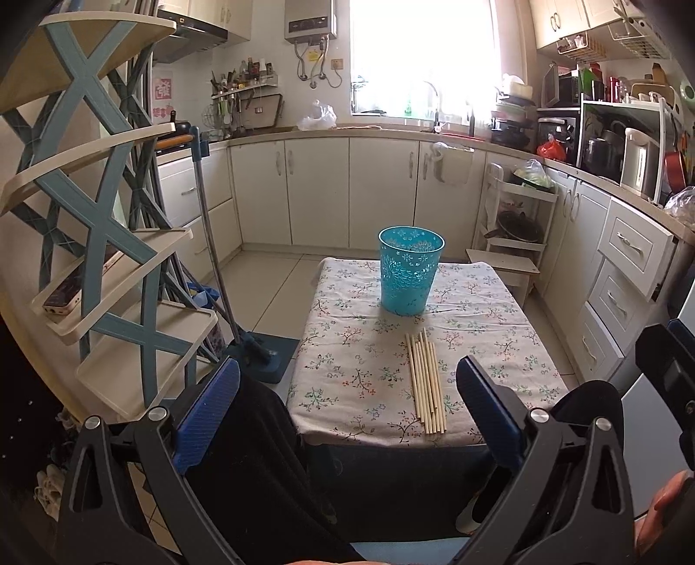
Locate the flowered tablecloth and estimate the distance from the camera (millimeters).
(x=361, y=378), 422 millimetres
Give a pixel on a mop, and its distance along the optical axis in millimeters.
(x=217, y=278), 676 millimetres
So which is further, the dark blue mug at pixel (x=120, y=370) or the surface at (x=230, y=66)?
Not in this picture.
